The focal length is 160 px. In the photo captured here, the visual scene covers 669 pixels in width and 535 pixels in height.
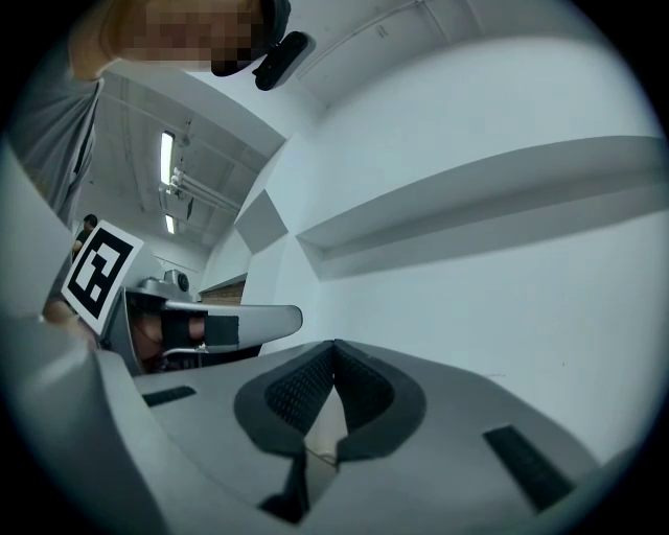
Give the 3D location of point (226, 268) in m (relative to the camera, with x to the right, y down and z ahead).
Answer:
(-1.244, 0.026, 1.615)

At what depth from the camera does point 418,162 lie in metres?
0.327

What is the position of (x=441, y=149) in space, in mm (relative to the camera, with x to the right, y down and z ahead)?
(262, -283, 291)

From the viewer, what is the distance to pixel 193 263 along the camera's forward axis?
400.3 cm

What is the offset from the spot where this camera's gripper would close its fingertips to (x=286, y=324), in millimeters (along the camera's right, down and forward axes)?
(-30, -7, 9)

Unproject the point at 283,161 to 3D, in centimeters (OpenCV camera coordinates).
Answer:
(-23.1, -47.6, 62.7)

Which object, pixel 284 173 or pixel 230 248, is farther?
pixel 230 248

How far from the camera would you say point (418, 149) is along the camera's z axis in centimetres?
33.9

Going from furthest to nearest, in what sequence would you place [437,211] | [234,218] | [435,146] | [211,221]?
[211,221], [234,218], [437,211], [435,146]

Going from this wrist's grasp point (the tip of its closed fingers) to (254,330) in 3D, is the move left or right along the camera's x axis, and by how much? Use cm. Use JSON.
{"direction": "left", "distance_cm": 4.8}

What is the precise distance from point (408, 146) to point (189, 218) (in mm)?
4848

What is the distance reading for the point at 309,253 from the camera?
2.123 feet

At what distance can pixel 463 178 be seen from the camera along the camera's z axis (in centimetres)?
27.6

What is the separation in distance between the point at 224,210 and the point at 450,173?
3169mm

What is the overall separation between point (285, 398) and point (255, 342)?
0.048m

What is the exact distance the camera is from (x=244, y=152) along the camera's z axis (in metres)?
1.702

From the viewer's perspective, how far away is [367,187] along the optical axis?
0.421m

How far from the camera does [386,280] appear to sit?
0.461 m

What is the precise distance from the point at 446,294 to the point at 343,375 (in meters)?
0.364

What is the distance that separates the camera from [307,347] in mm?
96

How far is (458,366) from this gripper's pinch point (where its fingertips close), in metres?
0.370

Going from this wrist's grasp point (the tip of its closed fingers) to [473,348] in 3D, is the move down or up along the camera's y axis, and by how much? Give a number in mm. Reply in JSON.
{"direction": "down", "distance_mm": 130}

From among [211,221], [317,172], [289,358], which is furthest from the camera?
[211,221]

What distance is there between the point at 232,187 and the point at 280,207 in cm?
255.8

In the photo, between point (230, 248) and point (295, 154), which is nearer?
point (295, 154)

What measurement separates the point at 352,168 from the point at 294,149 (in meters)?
0.414

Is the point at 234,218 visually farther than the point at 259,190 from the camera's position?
Yes
